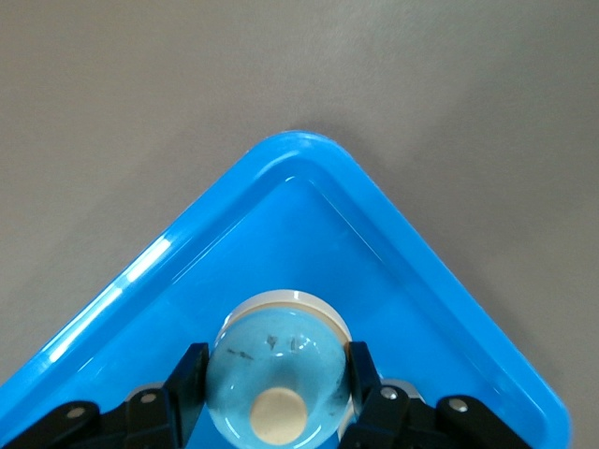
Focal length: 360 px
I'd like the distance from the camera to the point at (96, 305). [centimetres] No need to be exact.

The point at (96, 305) appears at a camera distance of 20 cm.

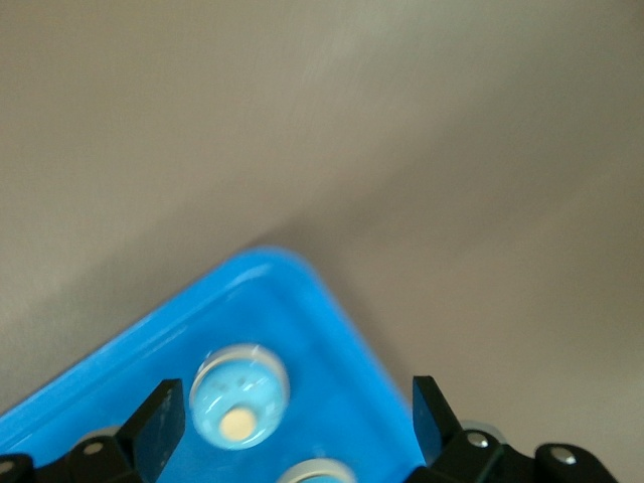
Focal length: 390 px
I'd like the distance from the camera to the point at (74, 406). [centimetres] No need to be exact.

The point at (74, 406) appears at a camera distance of 25 cm.

